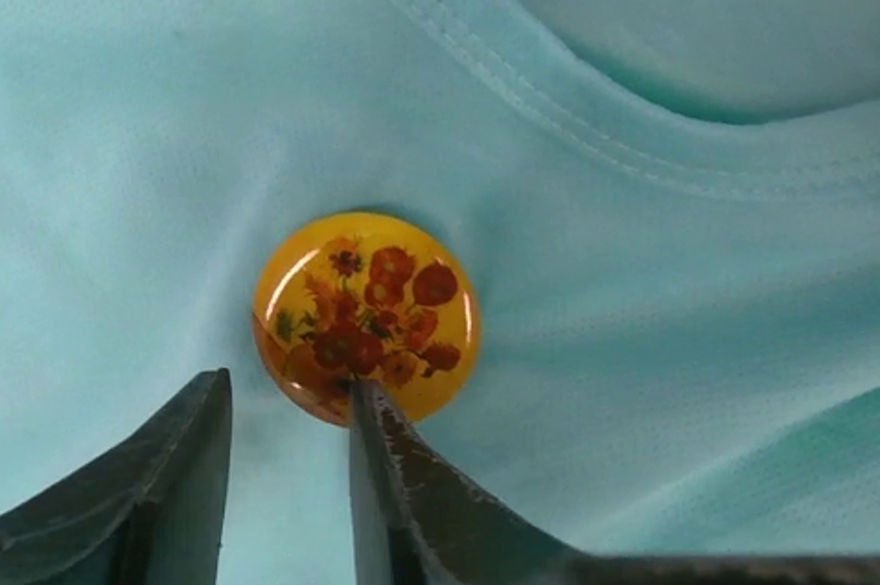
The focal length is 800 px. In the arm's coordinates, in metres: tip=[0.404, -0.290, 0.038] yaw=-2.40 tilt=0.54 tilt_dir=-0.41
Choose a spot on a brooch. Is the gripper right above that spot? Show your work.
Brooch: at (367, 317)
Going straight down, the gripper lands at: (307, 364)
Offset right in the image ≈ 0.012 m
Offset up in the image ≈ 0.011 m
Image right, in the arm's axes = (cos(yaw), sin(yaw)) = (cos(-2.40), sin(-2.40)) = (-0.737, -0.675)
Image up, in the arm's axes = (-sin(yaw), cos(yaw)) = (0.675, -0.737)
Move = offset right * image right + offset up * image up = 0.012 * (-0.737, -0.675) + 0.011 * (0.675, -0.737) = (-0.001, -0.016) m
Goal = tip + move = (0.404, -0.290) + (-0.001, -0.016) = (0.403, -0.306) m
Distance to move = sqrt((-0.001)^2 + (-0.016)^2) = 0.016 m
Lined up (within 0.02 m)? 0.016 < 0.02, so yes
